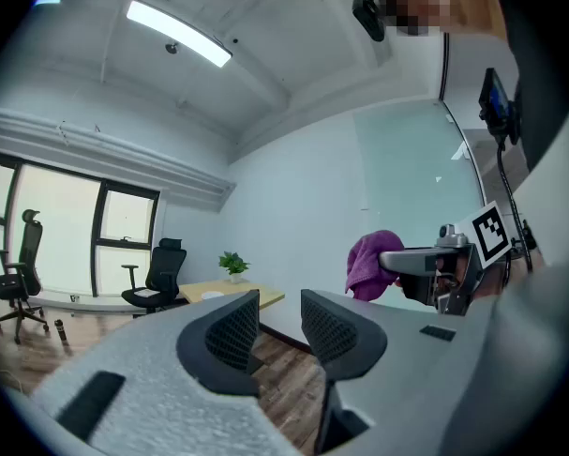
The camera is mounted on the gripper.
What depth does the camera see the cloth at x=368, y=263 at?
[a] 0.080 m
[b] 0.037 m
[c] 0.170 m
c

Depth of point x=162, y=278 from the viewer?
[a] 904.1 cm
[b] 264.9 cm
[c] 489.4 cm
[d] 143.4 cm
d

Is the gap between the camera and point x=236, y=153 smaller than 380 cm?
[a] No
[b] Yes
b

